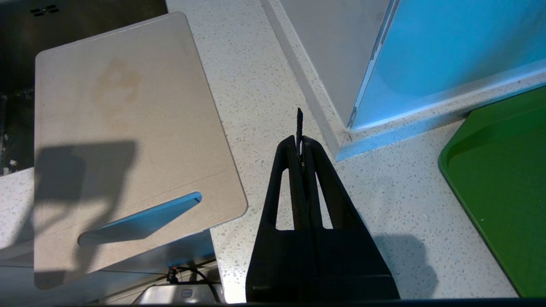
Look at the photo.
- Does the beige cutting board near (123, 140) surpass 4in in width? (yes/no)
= Yes
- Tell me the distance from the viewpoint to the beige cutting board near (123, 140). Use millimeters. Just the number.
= 369
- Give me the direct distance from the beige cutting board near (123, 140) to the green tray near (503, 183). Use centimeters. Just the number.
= 48.3
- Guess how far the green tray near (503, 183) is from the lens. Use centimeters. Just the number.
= 32.3
